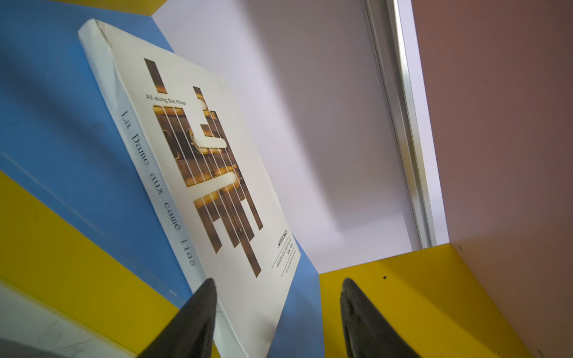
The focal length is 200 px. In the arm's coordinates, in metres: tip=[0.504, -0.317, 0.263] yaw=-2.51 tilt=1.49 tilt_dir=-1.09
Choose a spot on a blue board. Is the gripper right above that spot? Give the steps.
Blue board: pixel (64, 157)
Going straight down, the gripper lands at: (165, 325)
Offset right in the picture ≈ -0.089 m
Offset up in the picture ≈ 0.054 m
Picture right, in the arm's axes = (cos(yaw), sin(yaw)) = (cos(-2.51), sin(-2.51)) = (-0.807, -0.590)
Picture up, in the arm's axes = (-sin(yaw), cos(yaw)) = (0.590, -0.807)
Move = offset right * picture right + offset up * picture up = -0.089 * (-0.807, -0.590) + 0.054 * (0.590, -0.807) = (0.104, 0.009) m
Goal = tip + move = (0.504, -0.317) + (0.104, 0.009) = (0.608, -0.308) m
Distance to move = sqrt(0.104^2 + 0.009^2) = 0.104 m
Lined up (within 0.02 m)? 0.104 >= 0.02, so no
